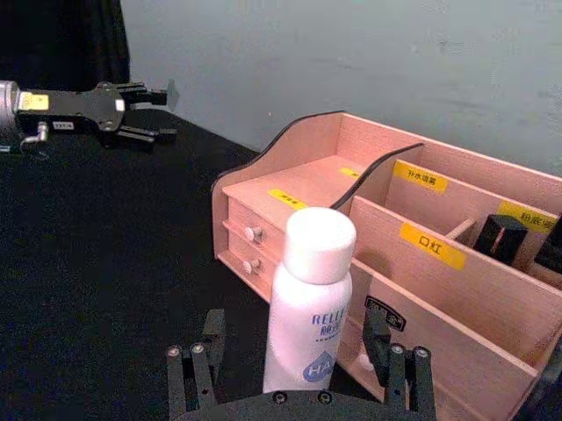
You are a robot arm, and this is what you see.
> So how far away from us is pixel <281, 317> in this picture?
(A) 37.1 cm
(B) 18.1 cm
B
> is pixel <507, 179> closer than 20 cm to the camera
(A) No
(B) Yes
A
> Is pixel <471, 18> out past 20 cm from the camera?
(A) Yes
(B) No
A
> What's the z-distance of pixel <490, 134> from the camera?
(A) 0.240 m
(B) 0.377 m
B
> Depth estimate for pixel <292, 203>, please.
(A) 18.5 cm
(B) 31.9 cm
B
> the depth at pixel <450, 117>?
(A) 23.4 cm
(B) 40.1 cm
B
